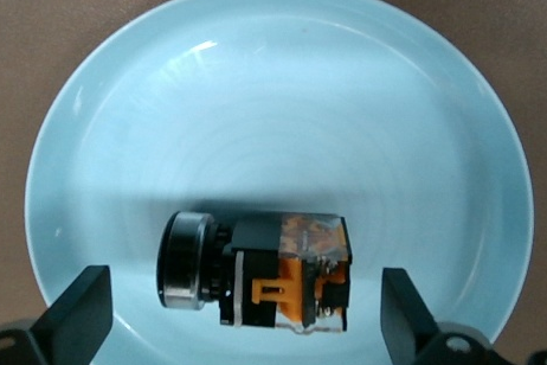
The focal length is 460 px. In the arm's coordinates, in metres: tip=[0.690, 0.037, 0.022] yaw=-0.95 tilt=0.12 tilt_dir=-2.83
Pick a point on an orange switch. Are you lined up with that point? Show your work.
Orange switch: pixel (268, 271)
Spot straight below the gripper: (246, 292)
Offset right in the image ≈ 0.008 m
Offset up in the image ≈ 0.014 m
Image right, in the arm's axes = (cos(yaw), sin(yaw)) = (cos(-0.95), sin(-0.95)) = (0.582, -0.813)
Image up, in the arm's axes = (-sin(yaw), cos(yaw)) = (0.813, 0.582)
Move = offset right × image right + offset up × image up = 0.008 × (0.582, -0.813) + 0.014 × (0.813, 0.582) = (0.016, 0.002) m
New position = tip + move = (0.690, 0.037) + (0.016, 0.002) = (0.706, 0.039) m
Distance to move = √(0.016² + 0.002²) = 0.016 m
Lined up (within 0.02 m)? 0.016 < 0.02, so yes
